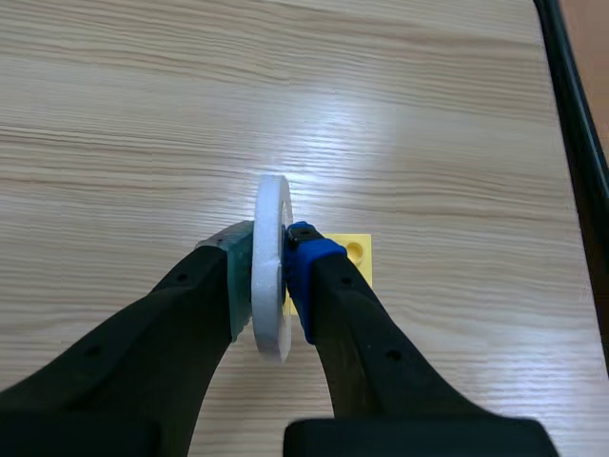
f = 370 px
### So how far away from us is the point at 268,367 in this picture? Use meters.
0.214

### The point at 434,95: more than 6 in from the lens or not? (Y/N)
Y

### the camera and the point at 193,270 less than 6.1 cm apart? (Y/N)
N

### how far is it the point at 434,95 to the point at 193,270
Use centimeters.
26.5

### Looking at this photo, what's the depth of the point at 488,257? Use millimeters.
262

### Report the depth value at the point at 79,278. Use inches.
8.2

